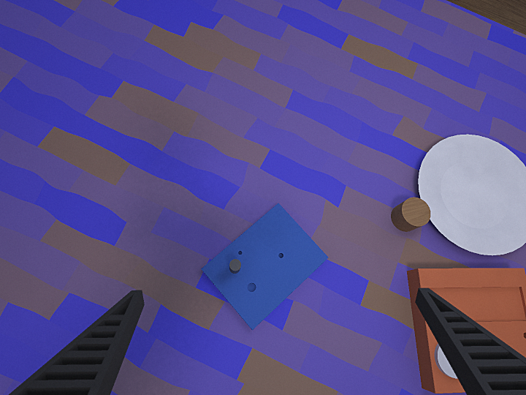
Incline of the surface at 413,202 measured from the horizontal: 0°
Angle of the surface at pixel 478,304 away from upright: 90°
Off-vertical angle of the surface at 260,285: 90°
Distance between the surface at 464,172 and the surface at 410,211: 13.3 cm
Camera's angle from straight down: 18°
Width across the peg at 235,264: 1.4 cm
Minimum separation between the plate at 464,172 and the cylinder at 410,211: 0.5 cm
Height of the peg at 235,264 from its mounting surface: 3.4 cm
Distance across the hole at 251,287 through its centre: 1.1 cm
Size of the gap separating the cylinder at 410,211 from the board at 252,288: 11.0 cm
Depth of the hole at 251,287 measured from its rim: 0.5 cm
